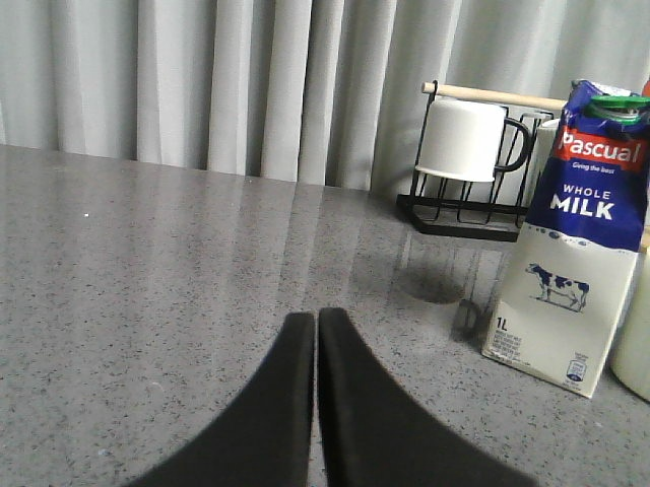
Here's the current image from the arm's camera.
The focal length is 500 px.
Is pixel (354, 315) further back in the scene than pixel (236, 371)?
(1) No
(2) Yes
(2)
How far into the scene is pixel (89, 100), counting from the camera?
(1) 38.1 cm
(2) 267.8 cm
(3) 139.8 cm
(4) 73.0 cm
(4)
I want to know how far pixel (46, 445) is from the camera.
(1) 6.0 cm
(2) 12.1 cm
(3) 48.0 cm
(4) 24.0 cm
(4)
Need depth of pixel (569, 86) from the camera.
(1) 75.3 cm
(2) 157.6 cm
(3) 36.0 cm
(1)
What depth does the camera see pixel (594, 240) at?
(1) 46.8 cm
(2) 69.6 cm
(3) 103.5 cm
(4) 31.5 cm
(4)
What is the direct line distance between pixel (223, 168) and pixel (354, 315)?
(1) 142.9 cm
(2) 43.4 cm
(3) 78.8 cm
(2)
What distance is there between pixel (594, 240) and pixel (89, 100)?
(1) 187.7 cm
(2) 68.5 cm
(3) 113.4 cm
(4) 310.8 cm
(2)
